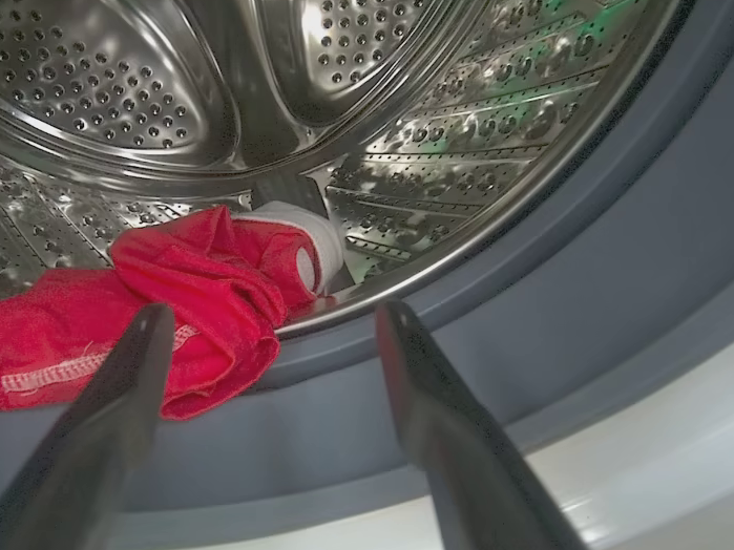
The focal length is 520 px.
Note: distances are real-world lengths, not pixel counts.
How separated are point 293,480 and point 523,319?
0.356ft

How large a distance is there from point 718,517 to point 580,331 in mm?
96

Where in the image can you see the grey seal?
(651, 214)

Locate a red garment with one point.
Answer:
[221,286]

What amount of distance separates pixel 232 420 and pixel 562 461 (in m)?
0.125

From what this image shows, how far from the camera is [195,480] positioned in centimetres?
20.0

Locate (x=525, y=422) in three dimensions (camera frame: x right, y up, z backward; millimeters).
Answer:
(53, -50, -192)

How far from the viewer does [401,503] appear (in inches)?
7.73

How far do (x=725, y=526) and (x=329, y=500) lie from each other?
0.149m

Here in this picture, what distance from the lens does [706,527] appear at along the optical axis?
22.2 cm

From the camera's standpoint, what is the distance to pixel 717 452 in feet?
0.637

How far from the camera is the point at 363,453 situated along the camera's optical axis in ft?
0.690

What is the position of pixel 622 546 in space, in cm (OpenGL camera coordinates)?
(10.0, -10.8, -23.1)

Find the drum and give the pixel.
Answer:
(20,57)

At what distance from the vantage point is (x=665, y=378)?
0.543 feet

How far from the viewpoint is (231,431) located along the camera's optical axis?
0.217m

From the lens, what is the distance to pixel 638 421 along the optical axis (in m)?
0.175
